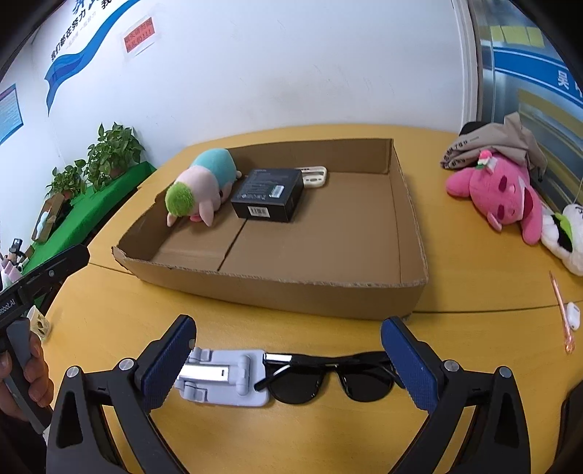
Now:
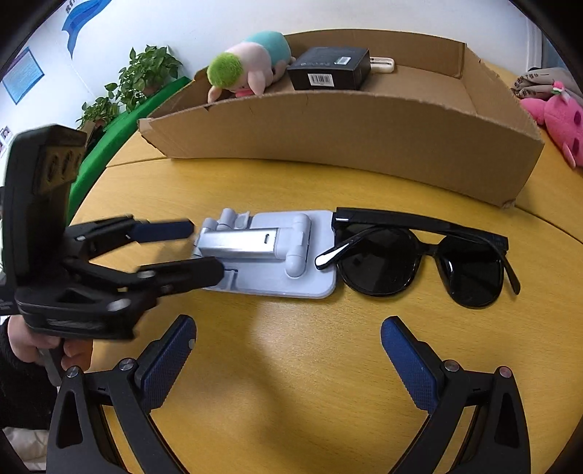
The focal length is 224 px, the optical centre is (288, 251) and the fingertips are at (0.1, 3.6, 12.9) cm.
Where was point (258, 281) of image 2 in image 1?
[221, 397]
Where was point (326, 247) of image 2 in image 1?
[260, 377]
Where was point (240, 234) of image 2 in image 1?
[205, 368]
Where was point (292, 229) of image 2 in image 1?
[238, 367]
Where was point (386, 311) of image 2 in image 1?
[304, 410]
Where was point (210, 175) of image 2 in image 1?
[175, 306]
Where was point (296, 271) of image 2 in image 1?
[243, 392]
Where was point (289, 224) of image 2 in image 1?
[236, 361]
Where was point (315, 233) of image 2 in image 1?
[253, 368]
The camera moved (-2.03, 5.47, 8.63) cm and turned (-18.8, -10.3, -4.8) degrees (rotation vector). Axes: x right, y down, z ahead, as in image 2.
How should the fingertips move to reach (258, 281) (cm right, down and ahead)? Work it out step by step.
Match in image 1: (221, 397)
Lens distortion: too large to triangulate
Depth: about 14.3 cm
Right of the camera = (x - centre x) * depth / focal length = (258 - 288) * 14.3 / 224 = -1.9 cm
Down from the camera = (y - centre y) * depth / focal length = (281 - 251) * 14.3 / 224 = 1.9 cm
From the fingertips = (right, down, depth) - fingertips = (-1.9, 1.9, 14.3) - (0.1, 3.6, 12.9) = (-2.0, -1.7, 1.4) cm
Between the fingers? no
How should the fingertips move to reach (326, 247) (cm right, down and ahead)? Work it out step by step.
Match in image 1: (260, 377)
Lens distortion: too large to triangulate
Depth: about 13.8 cm
Right of the camera = (x - centre x) * depth / focal length = (326 - 288) * 13.8 / 224 = 2.3 cm
Down from the camera = (y - centre y) * depth / focal length = (247 - 251) * 13.8 / 224 = -0.2 cm
From the fingertips = (right, down, depth) - fingertips = (2.3, -0.2, 13.8) - (0.1, 3.6, 12.9) = (2.2, -3.8, 0.9) cm
Between the fingers? no
